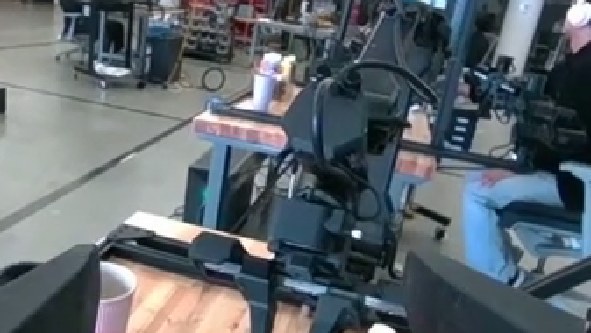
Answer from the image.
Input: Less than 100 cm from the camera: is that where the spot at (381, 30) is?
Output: yes
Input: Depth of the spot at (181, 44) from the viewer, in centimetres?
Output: 556.1 cm
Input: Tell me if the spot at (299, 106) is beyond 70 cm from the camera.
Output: no
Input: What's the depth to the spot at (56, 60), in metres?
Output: 5.942 m
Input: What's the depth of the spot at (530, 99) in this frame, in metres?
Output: 1.844 m
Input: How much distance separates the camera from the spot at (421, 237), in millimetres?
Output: 3414 mm
